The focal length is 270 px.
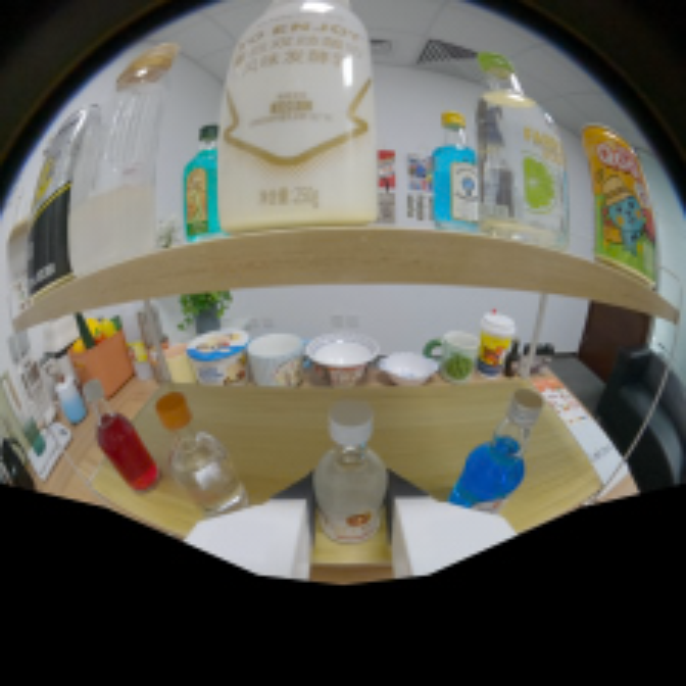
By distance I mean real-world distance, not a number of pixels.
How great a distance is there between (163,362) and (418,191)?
1.839 m

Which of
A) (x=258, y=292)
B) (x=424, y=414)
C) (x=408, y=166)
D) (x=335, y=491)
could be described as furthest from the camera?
(x=258, y=292)

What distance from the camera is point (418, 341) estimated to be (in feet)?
6.757

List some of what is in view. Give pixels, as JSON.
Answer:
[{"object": "yellow can", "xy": [620, 200]}]

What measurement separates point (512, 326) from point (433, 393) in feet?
1.264

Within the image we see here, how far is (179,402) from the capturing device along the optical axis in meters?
0.113

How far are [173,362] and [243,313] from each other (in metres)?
1.542

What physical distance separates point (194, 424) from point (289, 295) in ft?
5.788

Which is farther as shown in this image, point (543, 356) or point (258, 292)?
point (258, 292)

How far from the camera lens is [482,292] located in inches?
73.75

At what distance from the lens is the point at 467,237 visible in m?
0.046

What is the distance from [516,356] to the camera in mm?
556

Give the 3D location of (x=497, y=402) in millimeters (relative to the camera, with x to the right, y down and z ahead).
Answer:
(170, 64, 255)

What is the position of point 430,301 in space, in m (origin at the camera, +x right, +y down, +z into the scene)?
(0.654, -0.325, 1.922)

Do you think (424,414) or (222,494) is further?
(424,414)

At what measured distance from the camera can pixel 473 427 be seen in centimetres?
22.6

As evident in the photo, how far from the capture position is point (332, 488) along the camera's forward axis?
11.2 cm

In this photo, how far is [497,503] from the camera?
11.5 centimetres
